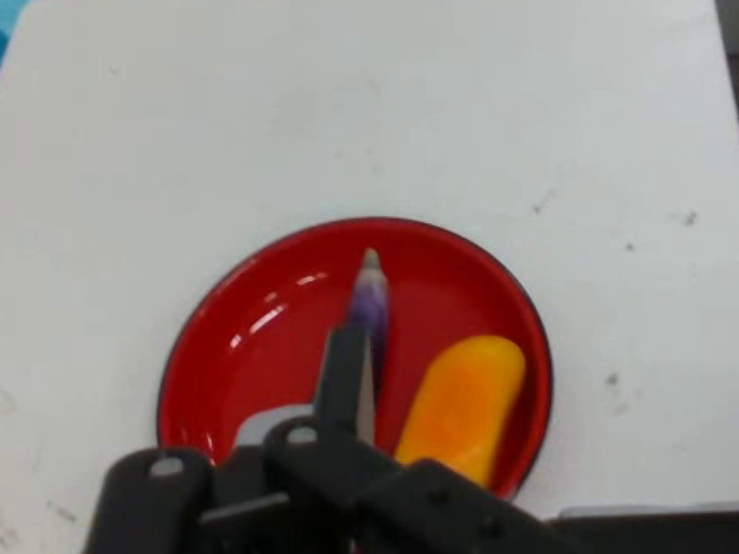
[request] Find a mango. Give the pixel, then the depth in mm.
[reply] (463, 406), 592 mm
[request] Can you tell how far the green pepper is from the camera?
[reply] I don't see the green pepper anywhere in the frame.
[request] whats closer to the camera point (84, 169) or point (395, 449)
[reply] I'd say point (395, 449).
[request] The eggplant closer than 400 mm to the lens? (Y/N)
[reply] N
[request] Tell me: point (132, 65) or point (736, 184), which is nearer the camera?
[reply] It's point (736, 184).
